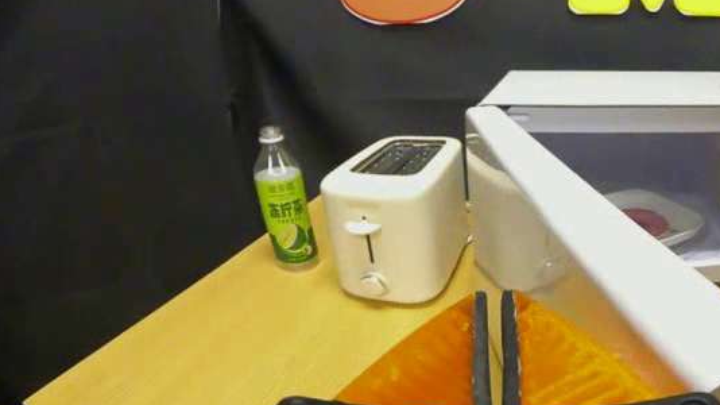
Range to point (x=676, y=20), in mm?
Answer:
531 mm or so.
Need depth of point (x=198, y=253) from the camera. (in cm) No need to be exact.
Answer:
Depth: 85 cm.
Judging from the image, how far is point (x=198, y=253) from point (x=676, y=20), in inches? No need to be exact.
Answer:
I'd say 41 in.
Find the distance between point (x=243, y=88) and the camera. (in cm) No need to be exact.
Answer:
The camera is 81 cm from point (x=243, y=88).
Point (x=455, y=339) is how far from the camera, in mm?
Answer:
About 123 mm from the camera.
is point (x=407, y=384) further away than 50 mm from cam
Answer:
Yes.
